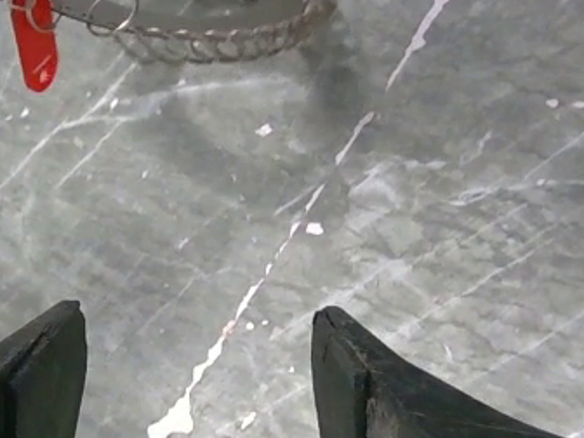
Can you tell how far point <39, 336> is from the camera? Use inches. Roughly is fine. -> 5 inches or so.
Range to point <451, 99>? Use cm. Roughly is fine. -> Its depth is about 33 centimeters.
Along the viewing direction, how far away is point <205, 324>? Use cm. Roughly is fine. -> 36 centimeters from the camera.
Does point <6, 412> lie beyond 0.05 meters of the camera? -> Yes
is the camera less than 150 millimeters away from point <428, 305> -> No
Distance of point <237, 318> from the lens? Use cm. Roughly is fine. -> Depth: 36 centimeters.
